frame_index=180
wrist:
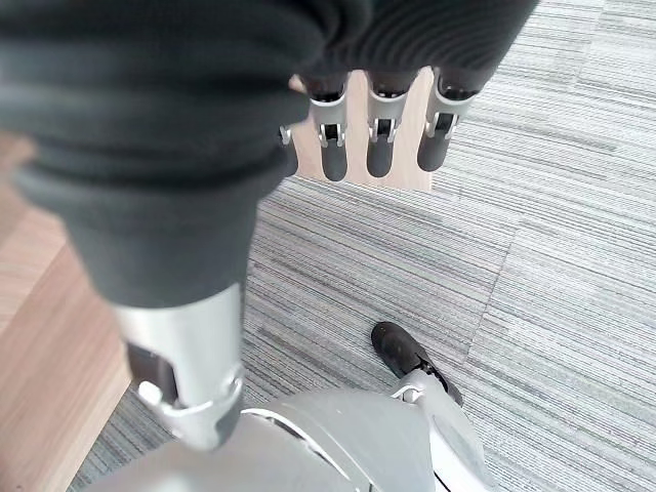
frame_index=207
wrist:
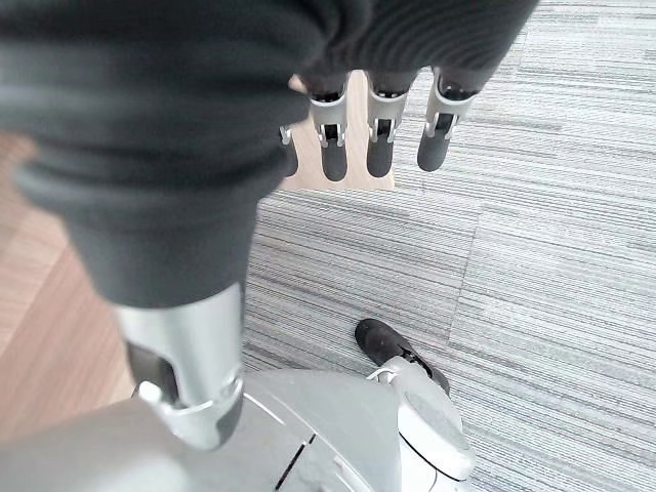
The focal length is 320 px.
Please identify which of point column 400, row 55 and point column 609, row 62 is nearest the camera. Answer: point column 400, row 55
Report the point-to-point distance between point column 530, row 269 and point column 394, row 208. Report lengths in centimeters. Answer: about 25.9 centimetres
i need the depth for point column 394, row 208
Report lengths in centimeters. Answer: about 65.8 centimetres
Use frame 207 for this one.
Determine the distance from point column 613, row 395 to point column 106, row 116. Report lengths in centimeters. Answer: about 65.2 centimetres
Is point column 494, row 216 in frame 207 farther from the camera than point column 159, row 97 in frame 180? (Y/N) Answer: Y
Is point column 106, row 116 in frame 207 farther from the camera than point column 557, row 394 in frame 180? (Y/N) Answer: N
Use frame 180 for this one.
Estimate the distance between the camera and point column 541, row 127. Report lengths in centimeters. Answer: about 64.1 centimetres
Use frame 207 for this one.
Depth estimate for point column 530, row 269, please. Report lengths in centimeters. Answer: about 55.0 centimetres
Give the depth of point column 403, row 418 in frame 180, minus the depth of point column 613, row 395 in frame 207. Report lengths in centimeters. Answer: -22.8 centimetres
